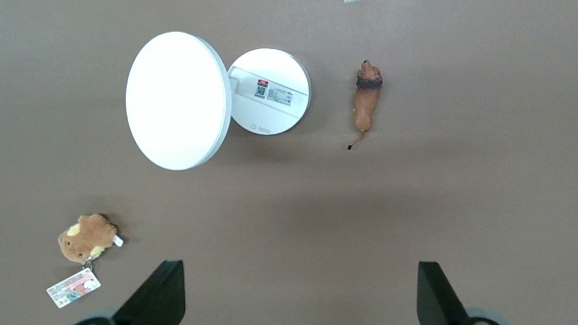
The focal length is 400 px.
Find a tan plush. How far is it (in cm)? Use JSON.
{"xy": [84, 241], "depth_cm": 58.1}
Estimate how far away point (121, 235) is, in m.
0.620
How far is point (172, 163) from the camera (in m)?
0.334
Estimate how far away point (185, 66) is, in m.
0.323
